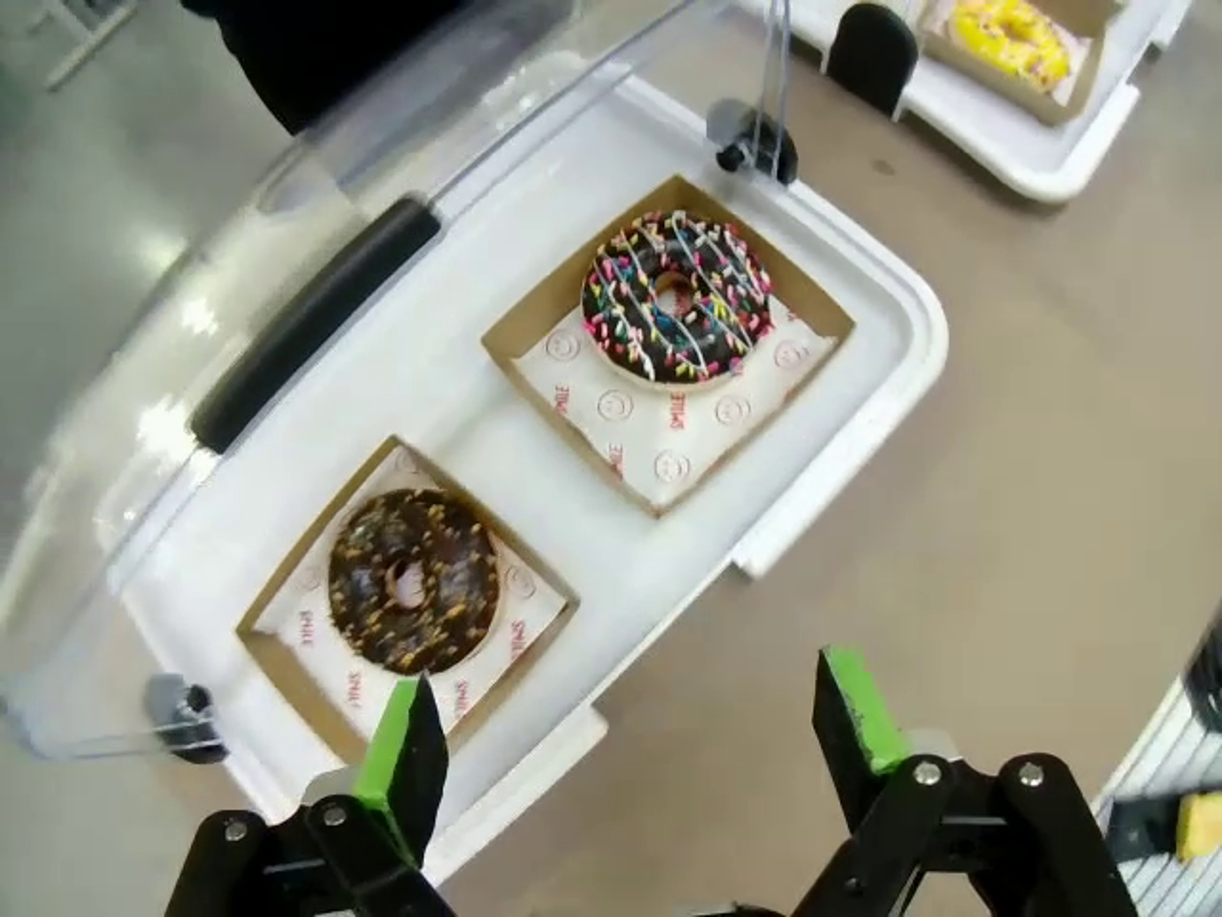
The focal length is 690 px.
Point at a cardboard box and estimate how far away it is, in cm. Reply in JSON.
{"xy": [548, 304], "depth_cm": 34.7}
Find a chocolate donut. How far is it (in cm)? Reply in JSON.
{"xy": [694, 342], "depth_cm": 32.2}
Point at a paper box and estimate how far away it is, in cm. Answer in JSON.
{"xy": [655, 440], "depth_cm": 33.9}
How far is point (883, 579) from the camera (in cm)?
33.5
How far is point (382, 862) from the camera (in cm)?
8.1
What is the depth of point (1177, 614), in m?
0.311
